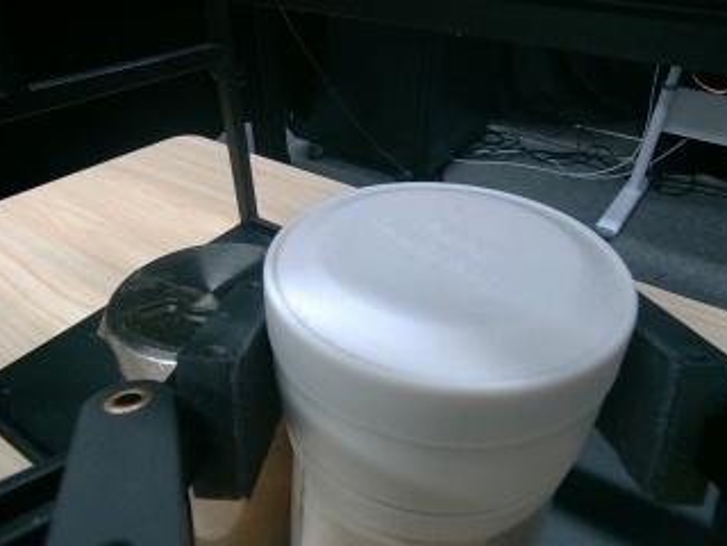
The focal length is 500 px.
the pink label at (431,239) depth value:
Pink label not visible.
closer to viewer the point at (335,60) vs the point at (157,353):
The point at (157,353).
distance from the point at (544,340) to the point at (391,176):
155.2 centimeters.
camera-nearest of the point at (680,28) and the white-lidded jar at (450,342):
The white-lidded jar at (450,342).
